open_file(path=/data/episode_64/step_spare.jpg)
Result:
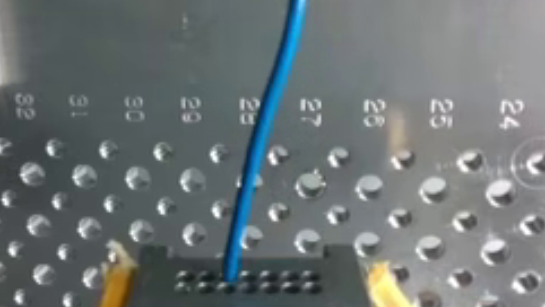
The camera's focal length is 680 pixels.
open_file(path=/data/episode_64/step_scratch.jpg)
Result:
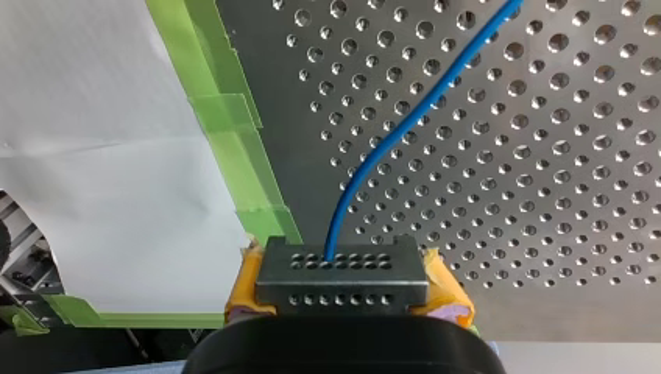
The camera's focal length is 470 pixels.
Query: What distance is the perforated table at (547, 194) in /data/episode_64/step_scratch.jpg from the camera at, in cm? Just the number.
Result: 28.4
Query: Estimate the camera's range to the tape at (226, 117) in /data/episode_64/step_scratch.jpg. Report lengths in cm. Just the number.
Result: 30.2
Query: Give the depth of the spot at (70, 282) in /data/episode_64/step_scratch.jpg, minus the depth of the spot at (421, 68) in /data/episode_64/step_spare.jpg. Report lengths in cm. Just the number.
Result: 28.6
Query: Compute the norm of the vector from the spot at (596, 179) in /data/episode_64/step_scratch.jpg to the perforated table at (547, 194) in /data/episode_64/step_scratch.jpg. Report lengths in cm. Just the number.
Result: 2.7
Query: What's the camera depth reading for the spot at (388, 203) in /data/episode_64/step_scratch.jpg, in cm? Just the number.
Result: 31.5
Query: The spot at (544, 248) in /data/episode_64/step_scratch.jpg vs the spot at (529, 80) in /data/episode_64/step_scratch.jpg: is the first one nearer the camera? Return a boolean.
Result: false
